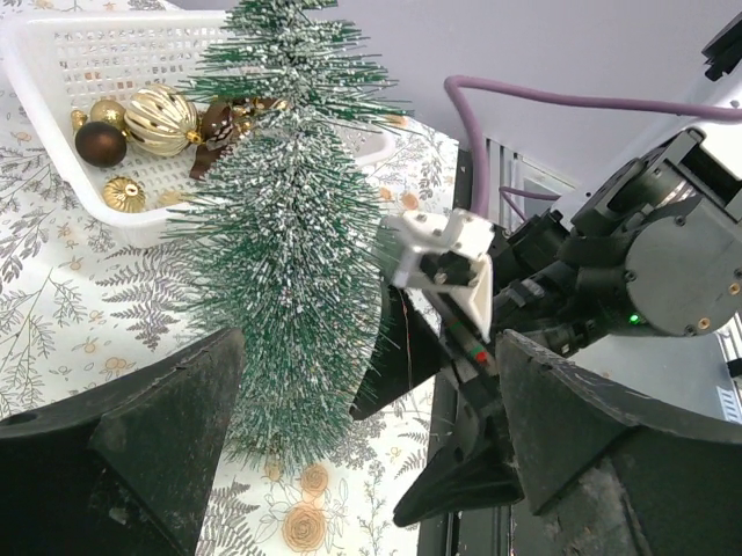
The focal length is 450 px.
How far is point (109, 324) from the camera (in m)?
0.424
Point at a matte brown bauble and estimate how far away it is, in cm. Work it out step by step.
Position in the image: (99, 141)
Opposite edges: (100, 122), (100, 167)
Apparent span = 167 − 122 = 45 px
Real span ≈ 4.6 cm
Distance = focal length × real span ÷ apparent span = 450 × 4.6 ÷ 45 = 46.0 cm
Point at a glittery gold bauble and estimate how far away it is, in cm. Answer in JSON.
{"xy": [124, 196], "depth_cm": 45.9}
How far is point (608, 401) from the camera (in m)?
0.086
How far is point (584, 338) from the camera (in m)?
0.272
